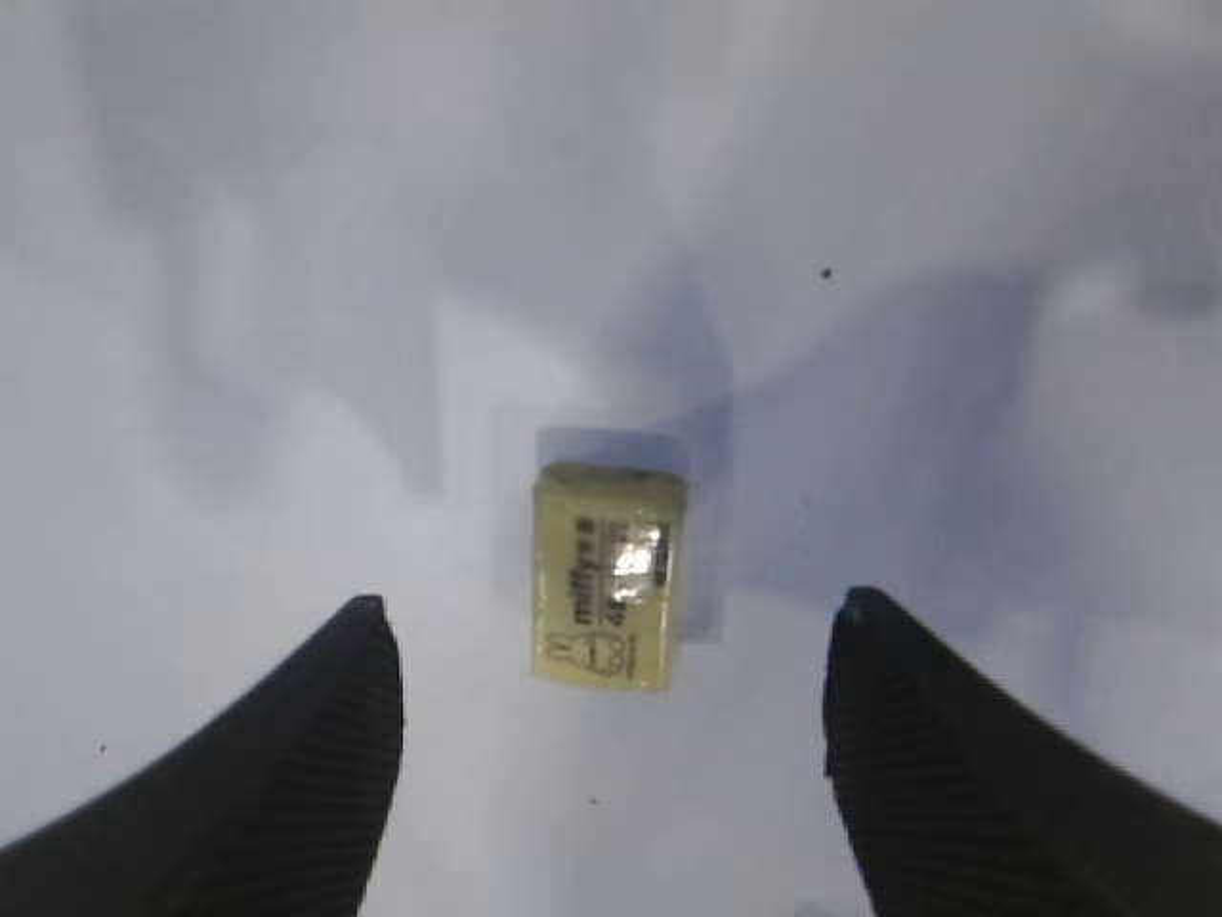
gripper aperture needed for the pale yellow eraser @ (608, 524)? 2.0 cm
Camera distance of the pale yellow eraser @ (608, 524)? 13.3 cm
